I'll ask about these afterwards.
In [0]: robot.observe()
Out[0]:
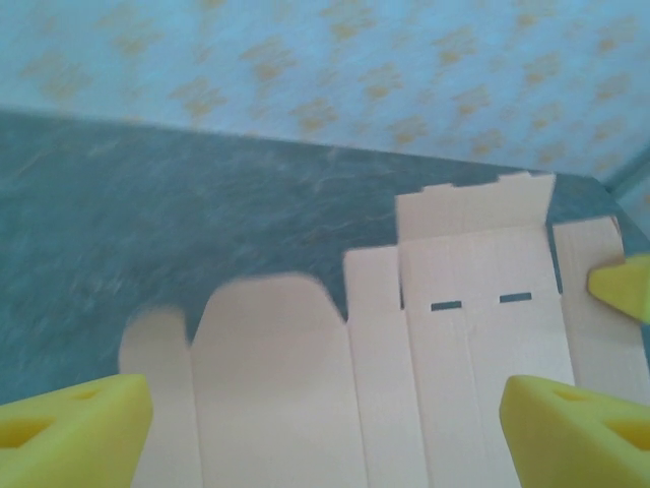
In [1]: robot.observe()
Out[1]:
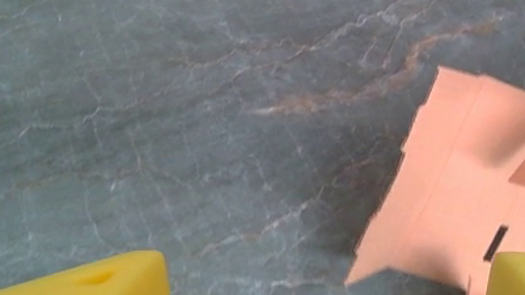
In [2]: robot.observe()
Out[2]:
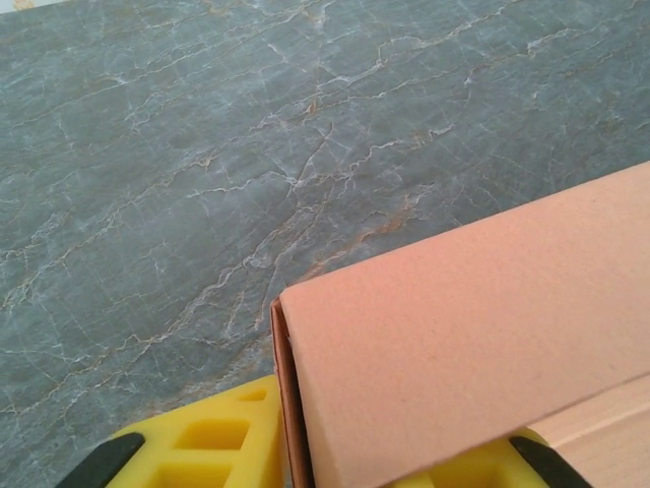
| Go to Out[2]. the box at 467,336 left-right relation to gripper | Right. |
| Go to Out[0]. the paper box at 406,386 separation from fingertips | 183 millimetres. |
